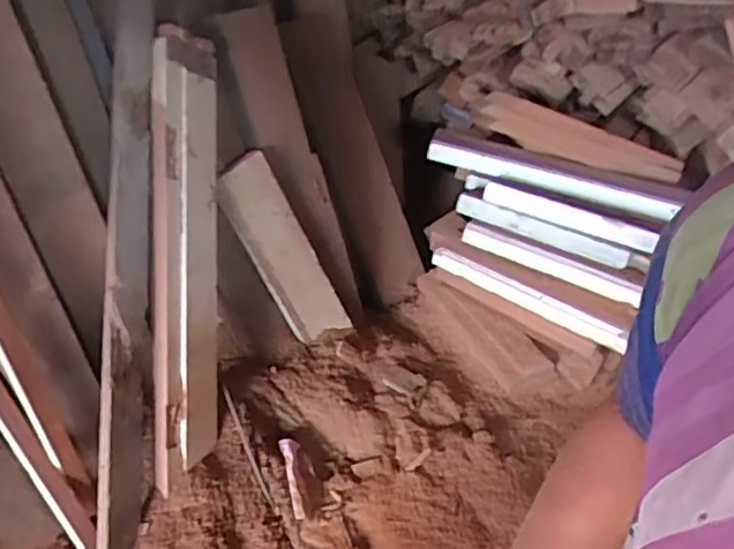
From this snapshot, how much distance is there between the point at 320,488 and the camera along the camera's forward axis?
129.2 cm

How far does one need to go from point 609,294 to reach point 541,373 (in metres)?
0.247

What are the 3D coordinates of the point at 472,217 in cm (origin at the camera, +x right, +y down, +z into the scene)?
(25.7, -13.9, 157.5)

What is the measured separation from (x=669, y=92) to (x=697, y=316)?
1.531m

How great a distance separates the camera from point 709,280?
254 millimetres

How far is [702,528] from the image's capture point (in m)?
0.220

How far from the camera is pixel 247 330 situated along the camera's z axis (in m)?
1.406

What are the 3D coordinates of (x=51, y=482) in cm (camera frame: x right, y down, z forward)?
(-53.2, 35.1, 109.1)

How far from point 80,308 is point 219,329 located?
309 mm

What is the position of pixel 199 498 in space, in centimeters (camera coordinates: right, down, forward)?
(-30.7, 41.1, 118.3)

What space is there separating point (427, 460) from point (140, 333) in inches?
25.46

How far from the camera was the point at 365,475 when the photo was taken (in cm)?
134.2

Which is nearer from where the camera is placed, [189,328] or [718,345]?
[718,345]

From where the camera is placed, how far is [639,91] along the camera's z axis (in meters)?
1.802

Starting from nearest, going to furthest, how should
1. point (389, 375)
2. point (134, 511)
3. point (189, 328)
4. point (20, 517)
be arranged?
point (20, 517) < point (134, 511) < point (189, 328) < point (389, 375)

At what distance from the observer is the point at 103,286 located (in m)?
1.147

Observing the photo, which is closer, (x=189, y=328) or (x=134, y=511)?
(x=134, y=511)

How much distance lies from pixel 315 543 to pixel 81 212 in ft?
2.449

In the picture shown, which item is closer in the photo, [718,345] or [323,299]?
[718,345]

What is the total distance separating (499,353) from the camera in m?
1.529

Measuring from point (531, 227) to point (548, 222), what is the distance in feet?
0.159

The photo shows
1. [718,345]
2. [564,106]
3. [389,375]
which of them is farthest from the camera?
[564,106]

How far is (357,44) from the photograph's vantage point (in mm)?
1687
